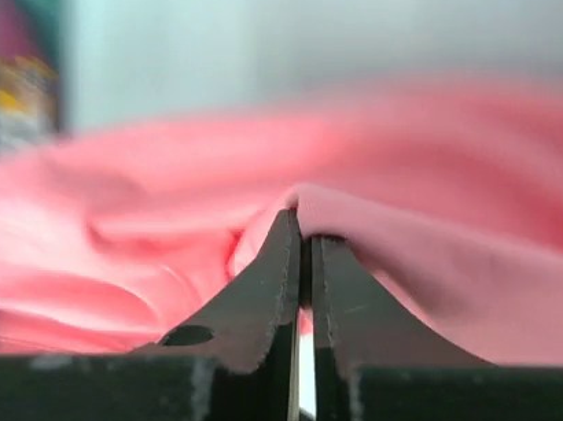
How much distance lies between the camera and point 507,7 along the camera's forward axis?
0.247 meters

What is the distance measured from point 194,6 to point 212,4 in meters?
0.019

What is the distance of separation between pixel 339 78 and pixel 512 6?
0.101 meters

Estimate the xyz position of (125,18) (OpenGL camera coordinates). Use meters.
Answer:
(-0.128, 0.158, -0.438)

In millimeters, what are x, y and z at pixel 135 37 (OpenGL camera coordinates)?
(-118, 140, -431)

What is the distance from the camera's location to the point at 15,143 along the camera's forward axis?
1.544 ft

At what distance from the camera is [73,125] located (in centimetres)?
49.8

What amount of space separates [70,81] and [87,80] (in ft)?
0.096

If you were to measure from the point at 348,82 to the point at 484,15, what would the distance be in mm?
82

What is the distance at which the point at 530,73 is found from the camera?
241mm

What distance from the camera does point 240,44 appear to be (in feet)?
1.168

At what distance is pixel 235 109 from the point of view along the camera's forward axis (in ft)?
1.191

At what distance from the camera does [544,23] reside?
0.237 meters

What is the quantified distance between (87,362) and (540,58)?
25.5cm

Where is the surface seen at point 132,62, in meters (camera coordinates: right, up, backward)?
(-0.122, 0.121, -0.435)

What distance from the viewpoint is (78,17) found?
1.583ft

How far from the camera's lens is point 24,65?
0.480 m
